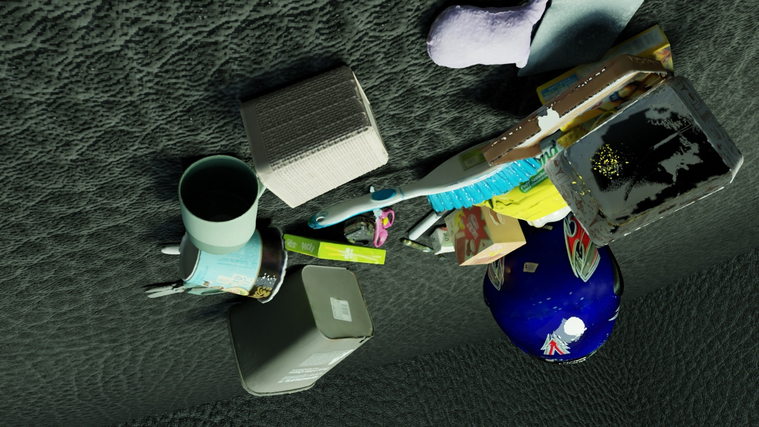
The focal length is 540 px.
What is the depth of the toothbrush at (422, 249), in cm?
107.9
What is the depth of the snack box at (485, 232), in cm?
92.9
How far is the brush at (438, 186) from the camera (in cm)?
74.4
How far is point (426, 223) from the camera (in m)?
0.924
